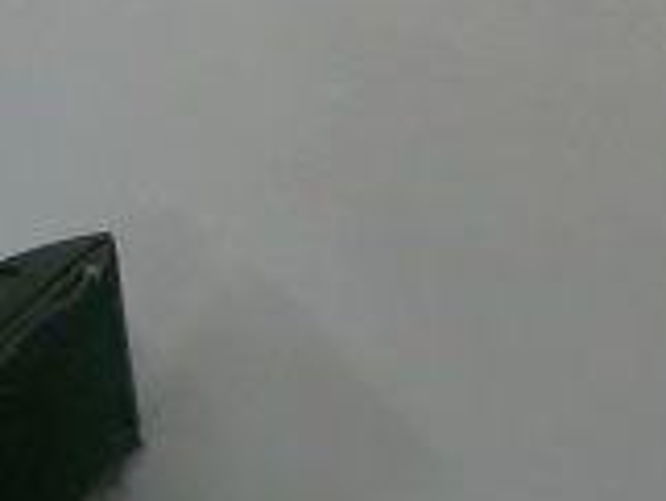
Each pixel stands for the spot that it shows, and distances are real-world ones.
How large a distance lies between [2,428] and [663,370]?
0.067m

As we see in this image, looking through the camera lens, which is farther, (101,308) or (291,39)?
(291,39)

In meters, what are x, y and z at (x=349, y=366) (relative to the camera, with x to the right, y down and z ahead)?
(0.002, 0.013, 0.104)

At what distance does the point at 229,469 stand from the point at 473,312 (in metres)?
0.032

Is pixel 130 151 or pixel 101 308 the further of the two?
pixel 130 151

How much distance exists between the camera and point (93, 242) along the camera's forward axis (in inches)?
3.38

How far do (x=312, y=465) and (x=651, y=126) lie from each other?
0.059 m

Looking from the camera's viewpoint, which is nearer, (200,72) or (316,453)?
(316,453)

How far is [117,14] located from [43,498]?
7.5 cm

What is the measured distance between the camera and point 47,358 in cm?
7.6

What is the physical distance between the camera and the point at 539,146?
0.112 metres

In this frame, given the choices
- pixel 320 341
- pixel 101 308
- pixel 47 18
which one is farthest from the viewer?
pixel 47 18

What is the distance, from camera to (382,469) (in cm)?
9.9

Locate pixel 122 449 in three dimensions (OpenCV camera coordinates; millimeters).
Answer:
(-22, 21, 102)

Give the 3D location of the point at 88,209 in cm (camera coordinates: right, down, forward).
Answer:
(-3.0, -0.5, 11.8)

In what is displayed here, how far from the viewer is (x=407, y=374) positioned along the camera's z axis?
103mm

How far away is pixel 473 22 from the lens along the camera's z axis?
0.121 m

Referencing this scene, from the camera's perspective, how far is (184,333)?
109 millimetres

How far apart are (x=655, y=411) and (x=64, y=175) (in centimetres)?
7.8

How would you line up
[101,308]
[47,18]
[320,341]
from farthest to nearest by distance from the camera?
[47,18] → [320,341] → [101,308]

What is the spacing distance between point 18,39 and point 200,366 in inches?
2.18

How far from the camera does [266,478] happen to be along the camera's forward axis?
0.101 m

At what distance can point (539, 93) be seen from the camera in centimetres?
11.5
